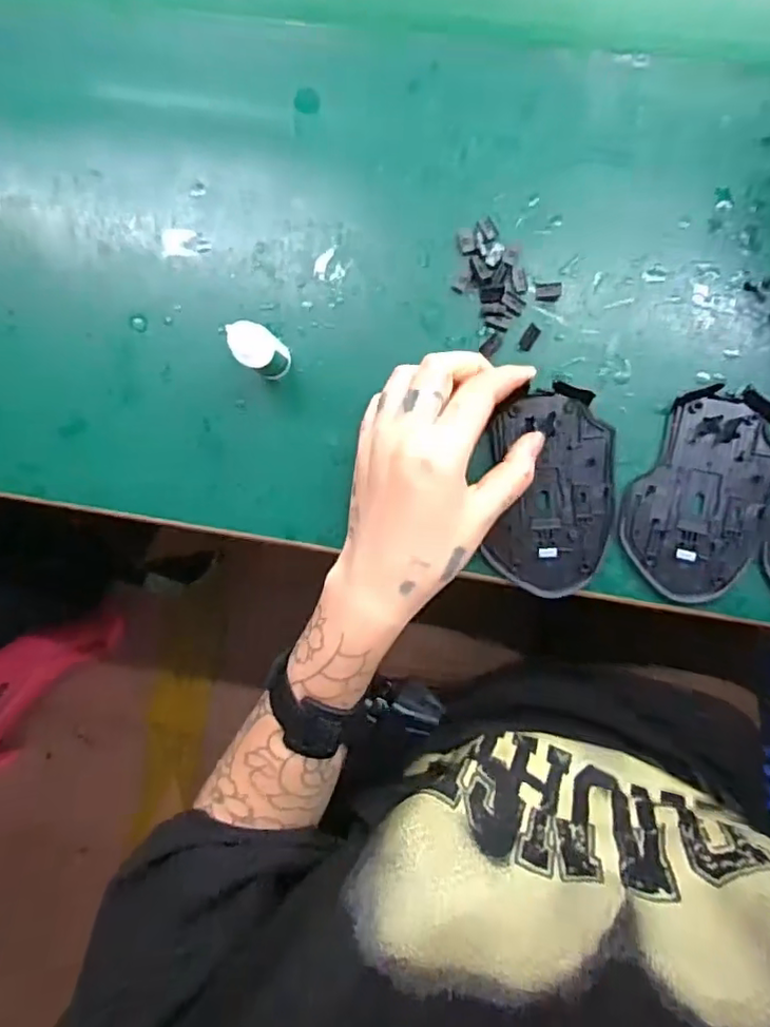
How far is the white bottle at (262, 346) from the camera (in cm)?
34.3
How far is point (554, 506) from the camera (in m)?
0.348
